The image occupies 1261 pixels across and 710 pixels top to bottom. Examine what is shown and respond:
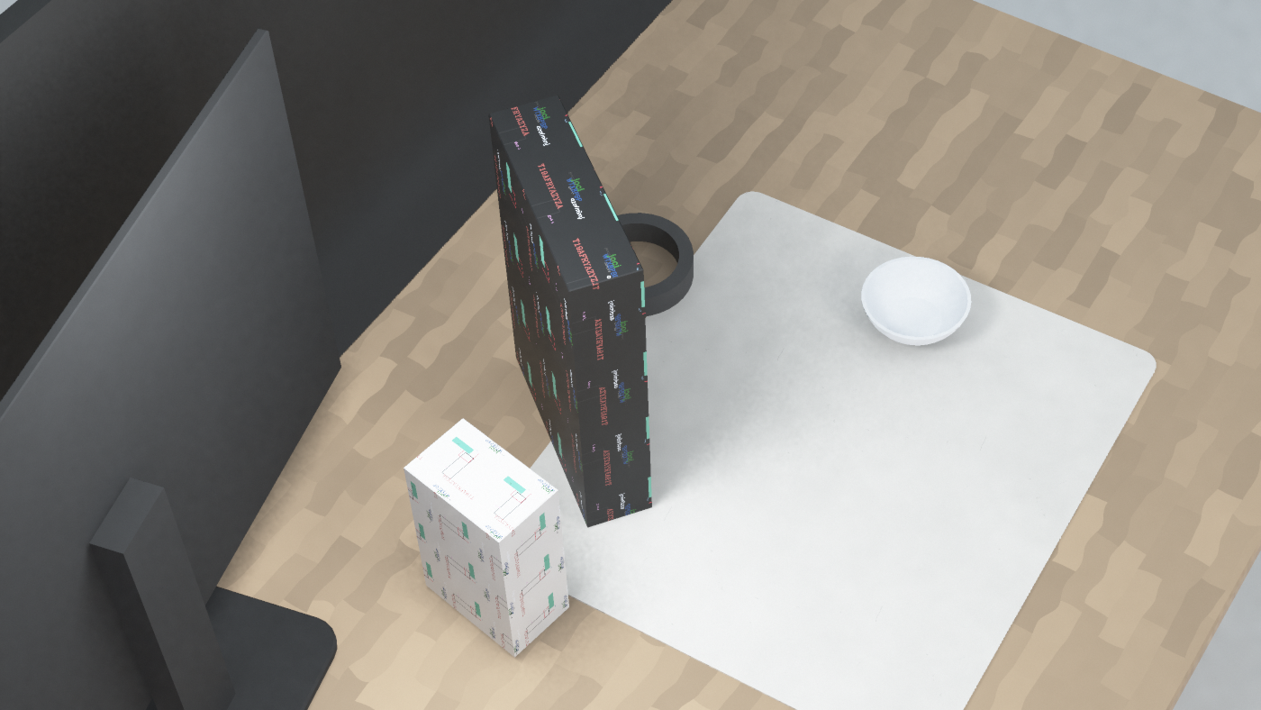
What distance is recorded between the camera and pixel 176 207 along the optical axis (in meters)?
1.35

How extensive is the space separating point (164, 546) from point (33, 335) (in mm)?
247

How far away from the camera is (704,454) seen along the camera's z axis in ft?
5.67

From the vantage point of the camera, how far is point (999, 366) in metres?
1.78

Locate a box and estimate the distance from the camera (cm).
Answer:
[489, 536], 149.5 cm

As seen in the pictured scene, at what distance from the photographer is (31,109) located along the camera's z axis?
1.45 m

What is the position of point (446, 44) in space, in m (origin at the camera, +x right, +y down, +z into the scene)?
(-0.166, -0.280, 1.896)

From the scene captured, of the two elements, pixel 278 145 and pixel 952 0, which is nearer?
pixel 278 145

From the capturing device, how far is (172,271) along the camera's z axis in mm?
1372

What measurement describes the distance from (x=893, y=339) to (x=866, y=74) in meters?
0.34

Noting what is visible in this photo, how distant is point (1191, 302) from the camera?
1818 mm

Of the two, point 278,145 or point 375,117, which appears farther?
point 375,117

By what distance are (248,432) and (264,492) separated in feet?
0.25

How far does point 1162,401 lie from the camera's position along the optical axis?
1.75 metres

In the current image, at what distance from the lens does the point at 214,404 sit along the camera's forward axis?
148.7cm

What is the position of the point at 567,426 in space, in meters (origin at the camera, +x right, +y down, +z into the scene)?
(-0.049, 0.056, 1.634)

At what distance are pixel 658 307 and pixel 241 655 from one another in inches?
18.50
